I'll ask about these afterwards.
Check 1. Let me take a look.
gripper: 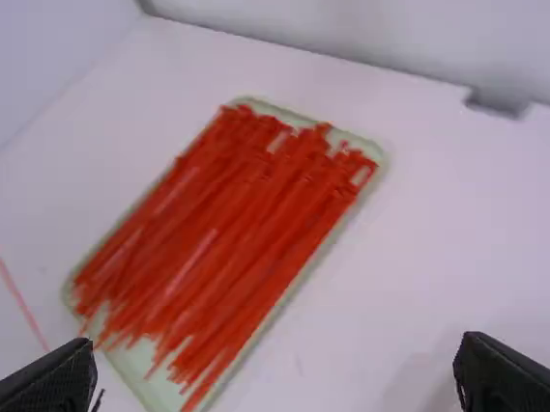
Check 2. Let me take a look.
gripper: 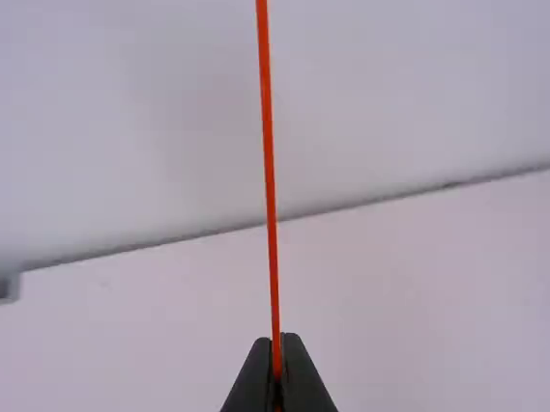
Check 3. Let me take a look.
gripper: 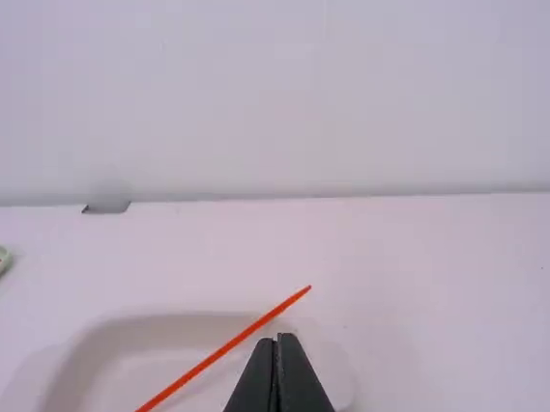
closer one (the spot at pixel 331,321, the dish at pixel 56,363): The dish at pixel 56,363.
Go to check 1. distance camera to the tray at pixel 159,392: 37.4 centimetres.
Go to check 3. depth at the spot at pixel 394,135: 56.1 centimetres.
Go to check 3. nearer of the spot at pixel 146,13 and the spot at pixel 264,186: The spot at pixel 146,13.
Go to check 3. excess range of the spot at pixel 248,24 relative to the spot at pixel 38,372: 22.8 centimetres.
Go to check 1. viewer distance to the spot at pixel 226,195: 47.9 centimetres.
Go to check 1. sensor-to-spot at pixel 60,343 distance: 44.3 centimetres.
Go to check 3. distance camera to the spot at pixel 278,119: 54.8 centimetres.
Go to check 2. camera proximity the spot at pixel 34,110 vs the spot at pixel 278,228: The spot at pixel 34,110.
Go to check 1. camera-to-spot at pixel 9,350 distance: 46.0 centimetres.
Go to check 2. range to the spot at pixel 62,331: 34.8 centimetres.
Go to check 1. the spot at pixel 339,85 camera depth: 53.5 centimetres.
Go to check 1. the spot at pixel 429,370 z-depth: 31.3 centimetres.
